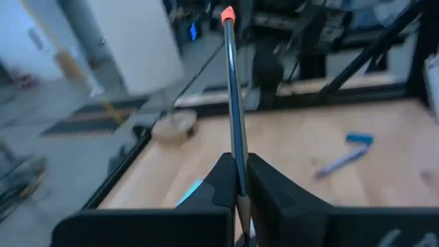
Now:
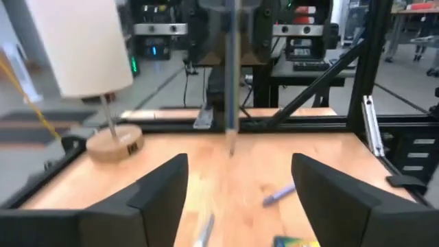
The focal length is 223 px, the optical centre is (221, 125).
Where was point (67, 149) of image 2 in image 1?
[137, 136]
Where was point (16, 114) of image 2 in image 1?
[88, 106]
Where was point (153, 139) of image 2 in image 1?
[207, 122]
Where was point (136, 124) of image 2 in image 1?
[190, 109]
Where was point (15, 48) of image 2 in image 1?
[77, 48]
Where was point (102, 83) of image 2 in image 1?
[159, 79]
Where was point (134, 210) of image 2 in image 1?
on the gripper
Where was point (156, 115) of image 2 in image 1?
[206, 99]
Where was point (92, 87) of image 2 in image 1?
[151, 83]
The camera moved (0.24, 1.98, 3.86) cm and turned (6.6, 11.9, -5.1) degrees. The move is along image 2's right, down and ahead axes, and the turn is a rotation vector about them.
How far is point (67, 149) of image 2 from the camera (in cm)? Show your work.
Same point in image 1: (137, 136)
Lens distortion: small
Corrected for the turn = (137, 136) rotated by (-6.6, -11.9, 5.1) degrees = (75, 154)
Parallax in x = 75 - 67 = 8 px, too small to triangulate
Estimated depth ≈ 60.6 cm
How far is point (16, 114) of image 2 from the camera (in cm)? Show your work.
Same point in image 1: (88, 106)
Lens distortion: small
Corrected for the turn = (88, 106) rotated by (-6.6, -11.9, 5.1) degrees = (18, 115)
Parallax in x = 18 - 16 = 2 px, too small to triangulate
Estimated depth ≈ 339.2 cm
